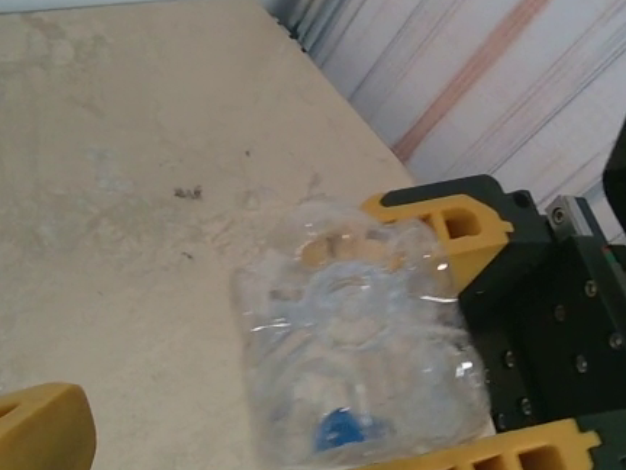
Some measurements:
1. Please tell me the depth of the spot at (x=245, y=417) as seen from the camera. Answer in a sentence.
The depth is 48.5 centimetres.
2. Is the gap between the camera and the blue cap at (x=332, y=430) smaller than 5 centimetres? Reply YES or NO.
NO
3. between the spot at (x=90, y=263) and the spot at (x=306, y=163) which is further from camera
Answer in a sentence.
It would be the spot at (x=306, y=163).
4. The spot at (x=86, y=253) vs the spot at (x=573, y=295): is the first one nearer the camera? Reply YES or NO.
NO
